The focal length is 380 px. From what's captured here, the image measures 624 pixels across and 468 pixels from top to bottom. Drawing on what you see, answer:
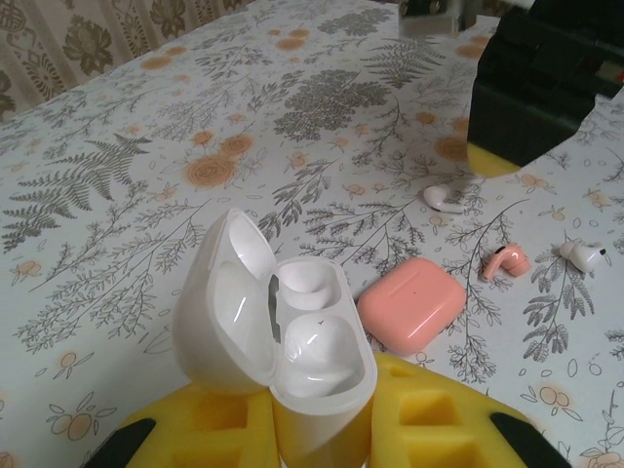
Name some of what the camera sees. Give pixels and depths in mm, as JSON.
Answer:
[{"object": "white charging case", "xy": [292, 341], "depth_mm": 79}, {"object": "pink earbud", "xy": [507, 261], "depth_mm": 240}]

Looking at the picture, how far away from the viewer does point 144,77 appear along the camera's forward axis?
1.561 ft

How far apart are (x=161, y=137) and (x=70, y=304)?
194 millimetres

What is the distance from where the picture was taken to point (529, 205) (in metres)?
0.286

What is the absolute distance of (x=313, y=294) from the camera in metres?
0.101

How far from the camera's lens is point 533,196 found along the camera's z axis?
292 millimetres

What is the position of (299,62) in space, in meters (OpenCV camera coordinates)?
(-0.020, -0.217, 0.479)

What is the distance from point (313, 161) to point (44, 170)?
25.1cm

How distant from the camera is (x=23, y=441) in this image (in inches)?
7.48

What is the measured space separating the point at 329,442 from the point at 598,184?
0.328 m

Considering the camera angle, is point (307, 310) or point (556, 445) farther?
point (556, 445)

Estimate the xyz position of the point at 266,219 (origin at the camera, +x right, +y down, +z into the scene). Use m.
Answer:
(-0.037, -0.011, 0.289)

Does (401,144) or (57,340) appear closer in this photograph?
(57,340)

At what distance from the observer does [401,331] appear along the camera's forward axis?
20.1cm

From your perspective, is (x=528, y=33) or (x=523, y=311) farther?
(x=523, y=311)

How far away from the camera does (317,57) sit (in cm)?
48.8

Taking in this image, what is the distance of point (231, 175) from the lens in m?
0.329

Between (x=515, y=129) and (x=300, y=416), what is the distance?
20.8 centimetres
